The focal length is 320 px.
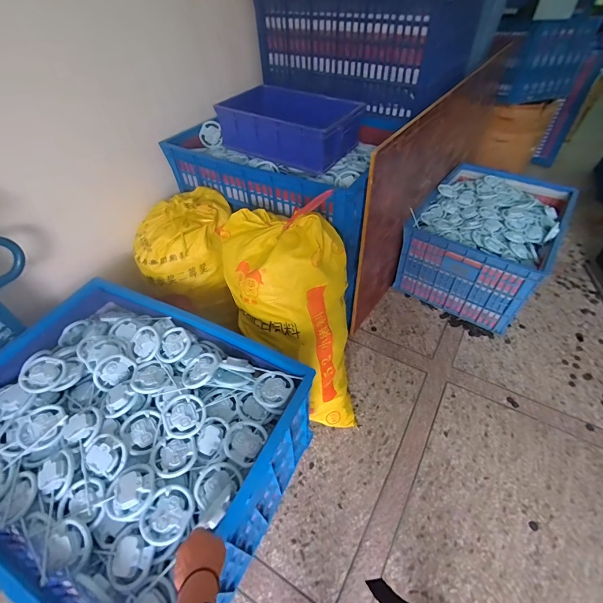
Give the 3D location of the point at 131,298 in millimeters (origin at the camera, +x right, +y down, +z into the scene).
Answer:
(-578, -11, 1105)

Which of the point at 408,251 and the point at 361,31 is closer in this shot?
the point at 361,31

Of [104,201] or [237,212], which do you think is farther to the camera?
[104,201]

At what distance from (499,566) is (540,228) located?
1.424 meters

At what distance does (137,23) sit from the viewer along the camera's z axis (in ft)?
4.291

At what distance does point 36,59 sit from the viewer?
3.836ft

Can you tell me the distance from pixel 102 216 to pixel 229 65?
2.998 feet

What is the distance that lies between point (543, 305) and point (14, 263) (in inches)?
92.60

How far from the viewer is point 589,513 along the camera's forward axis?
3.809ft

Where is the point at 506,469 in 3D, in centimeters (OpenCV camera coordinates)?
(81.9, 67.2, 129.3)

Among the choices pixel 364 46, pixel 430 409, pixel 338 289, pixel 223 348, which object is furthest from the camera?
pixel 430 409

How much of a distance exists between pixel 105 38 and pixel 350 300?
57.88 inches

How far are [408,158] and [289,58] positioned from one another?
0.736 metres

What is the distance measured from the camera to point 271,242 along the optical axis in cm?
105.6

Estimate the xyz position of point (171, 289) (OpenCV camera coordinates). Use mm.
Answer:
(-513, -47, 1276)

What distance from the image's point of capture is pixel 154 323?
103.0 centimetres

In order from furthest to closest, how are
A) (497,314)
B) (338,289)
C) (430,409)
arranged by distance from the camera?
(497,314) > (430,409) > (338,289)

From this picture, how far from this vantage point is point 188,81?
1.484 meters

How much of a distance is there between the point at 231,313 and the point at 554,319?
66.13 inches

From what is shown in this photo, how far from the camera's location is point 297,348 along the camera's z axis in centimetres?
110.3

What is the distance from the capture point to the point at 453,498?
1242mm

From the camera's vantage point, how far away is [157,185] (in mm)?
1564

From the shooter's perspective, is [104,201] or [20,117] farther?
[104,201]
